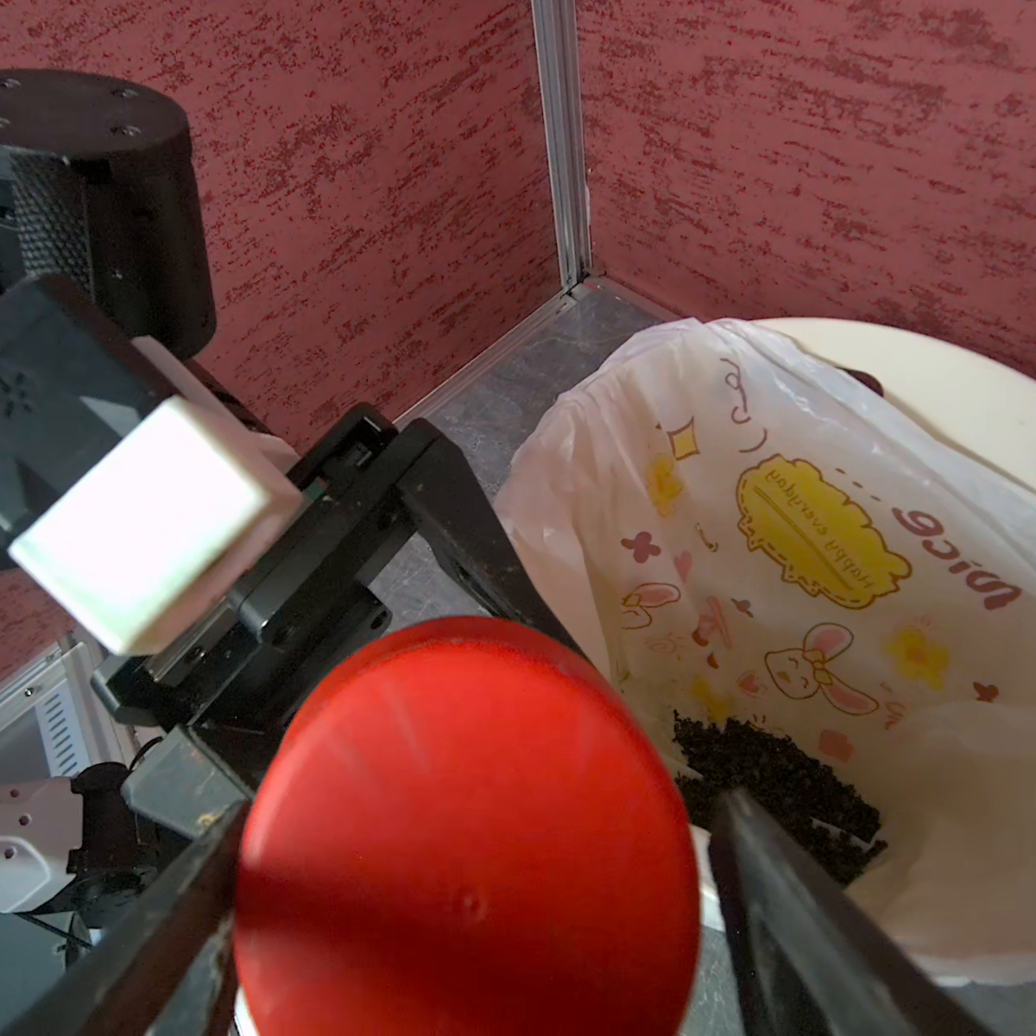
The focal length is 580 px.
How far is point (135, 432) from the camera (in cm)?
8.0
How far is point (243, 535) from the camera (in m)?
0.083
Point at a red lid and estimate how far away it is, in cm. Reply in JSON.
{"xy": [470, 875], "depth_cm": 7.5}
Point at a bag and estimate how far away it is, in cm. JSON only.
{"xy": [799, 573], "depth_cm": 36.0}
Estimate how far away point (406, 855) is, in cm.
7.6
